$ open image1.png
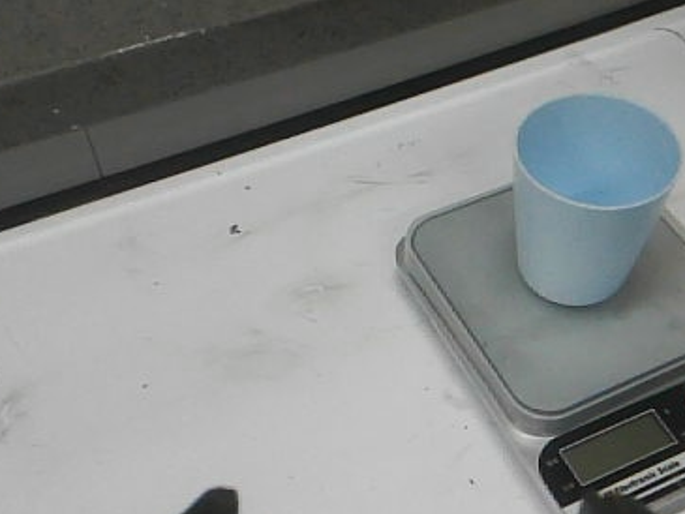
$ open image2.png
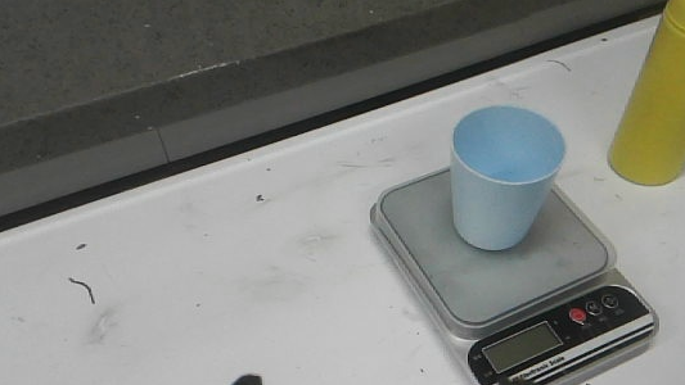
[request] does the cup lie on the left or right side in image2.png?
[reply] Right
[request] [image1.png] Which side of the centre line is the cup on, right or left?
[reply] Right
